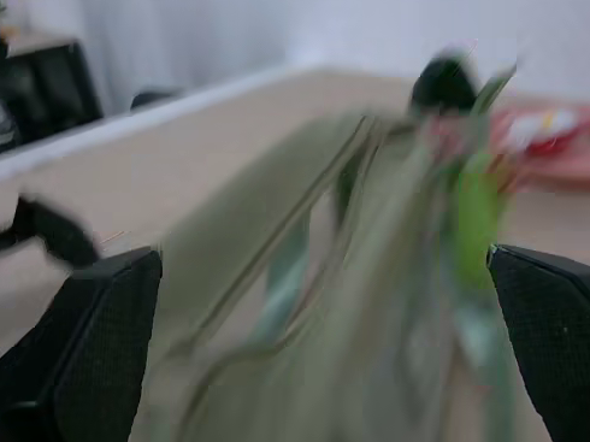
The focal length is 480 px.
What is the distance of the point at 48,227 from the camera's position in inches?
8.74

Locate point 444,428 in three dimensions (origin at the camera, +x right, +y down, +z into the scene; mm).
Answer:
(78, 108, 250)

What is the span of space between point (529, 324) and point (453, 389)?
19.9 cm

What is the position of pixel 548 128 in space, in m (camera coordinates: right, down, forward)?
(0.273, -0.100, 0.513)

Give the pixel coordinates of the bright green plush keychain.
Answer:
(477, 218)

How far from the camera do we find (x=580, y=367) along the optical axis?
0.240 ft

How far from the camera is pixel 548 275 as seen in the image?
0.082m

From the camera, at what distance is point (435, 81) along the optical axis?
0.402 metres

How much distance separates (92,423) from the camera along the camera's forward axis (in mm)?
66

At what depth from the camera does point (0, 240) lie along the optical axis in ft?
0.756

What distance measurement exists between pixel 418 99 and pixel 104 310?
39.0cm

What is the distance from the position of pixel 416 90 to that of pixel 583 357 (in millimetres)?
375

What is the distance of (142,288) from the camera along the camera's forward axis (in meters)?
0.089

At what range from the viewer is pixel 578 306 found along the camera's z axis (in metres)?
0.073

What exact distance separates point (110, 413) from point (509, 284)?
77 millimetres
